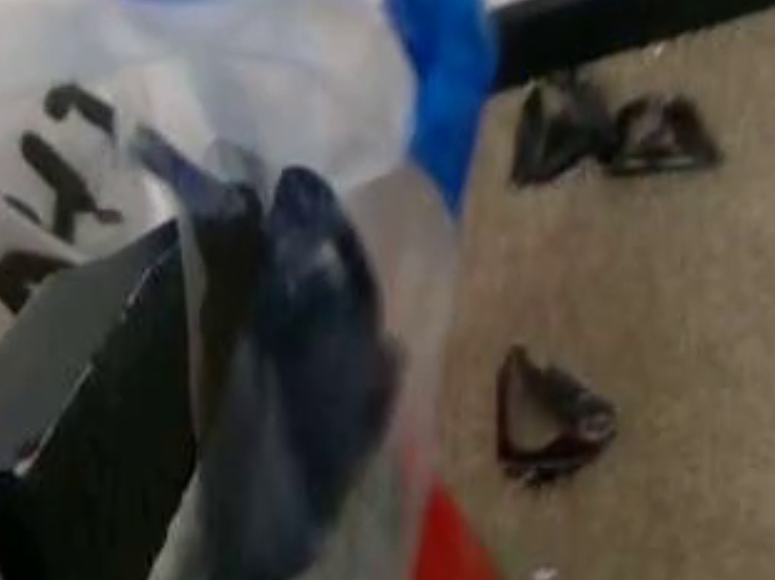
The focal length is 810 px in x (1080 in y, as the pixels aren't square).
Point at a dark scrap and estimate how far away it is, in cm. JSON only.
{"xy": [584, 414], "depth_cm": 43.5}
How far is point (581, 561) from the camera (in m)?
0.402
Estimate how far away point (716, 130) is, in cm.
48.0
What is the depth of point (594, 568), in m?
0.399
